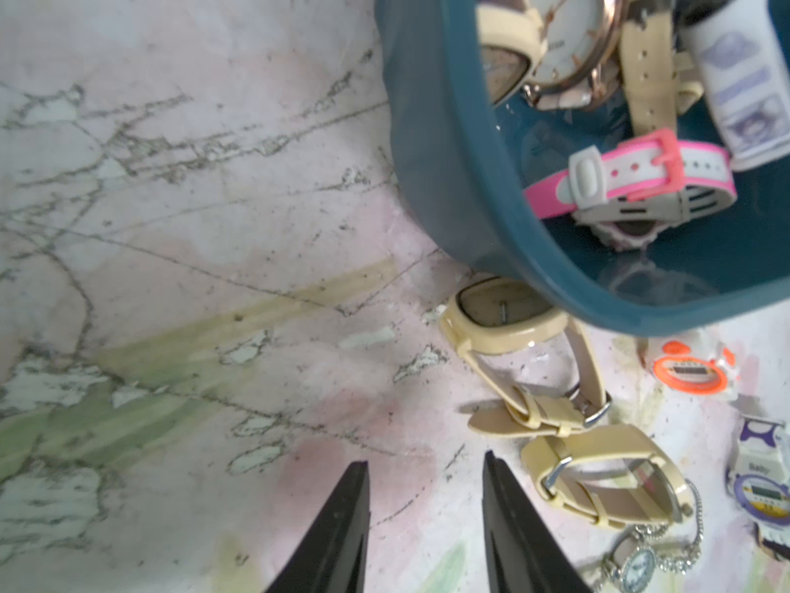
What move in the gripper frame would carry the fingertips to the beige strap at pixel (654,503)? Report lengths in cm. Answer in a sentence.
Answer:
You'd move 10.2 centimetres to the right, 5.9 centimetres down and 3.1 centimetres forward.
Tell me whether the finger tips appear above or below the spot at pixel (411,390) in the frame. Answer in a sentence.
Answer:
The finger tips appear below the spot at pixel (411,390) in the frame.
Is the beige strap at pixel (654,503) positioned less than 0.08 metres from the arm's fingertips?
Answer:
no
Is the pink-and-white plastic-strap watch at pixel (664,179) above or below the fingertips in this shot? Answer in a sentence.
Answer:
In the shot, the pink-and-white plastic-strap watch at pixel (664,179) is above the fingertips.
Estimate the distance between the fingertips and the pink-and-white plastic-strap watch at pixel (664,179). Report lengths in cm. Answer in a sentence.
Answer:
From the end effector fingertips to the pink-and-white plastic-strap watch at pixel (664,179) it is 10.8 centimetres.
